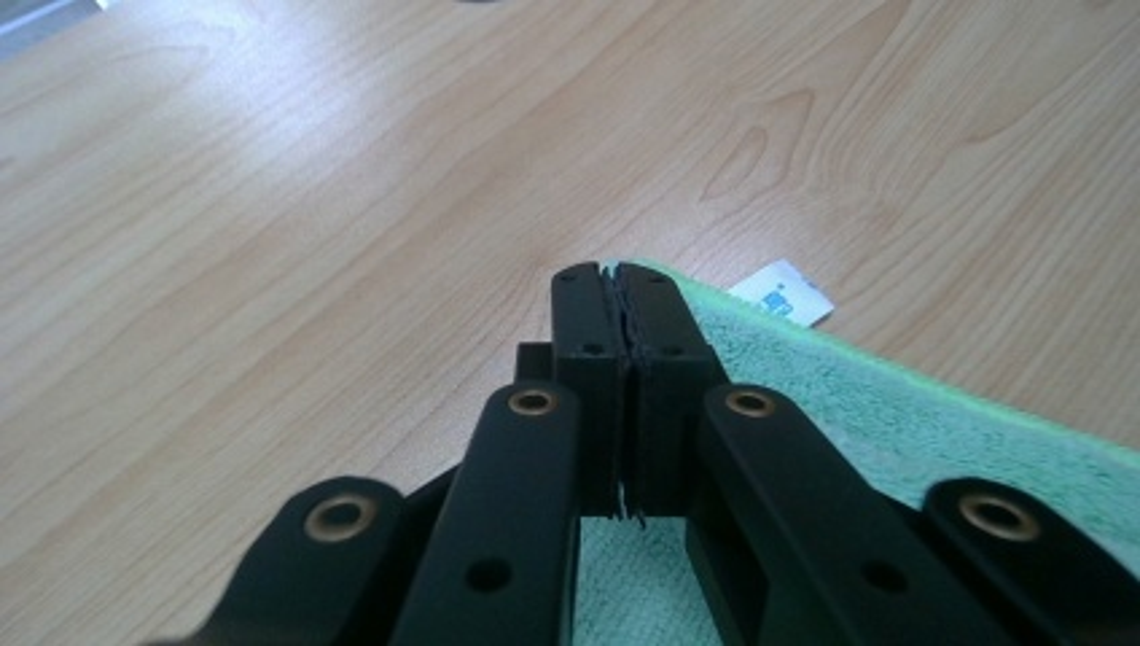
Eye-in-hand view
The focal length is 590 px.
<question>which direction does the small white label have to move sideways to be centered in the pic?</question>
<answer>left</answer>
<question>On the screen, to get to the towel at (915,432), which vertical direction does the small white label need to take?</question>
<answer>down</answer>
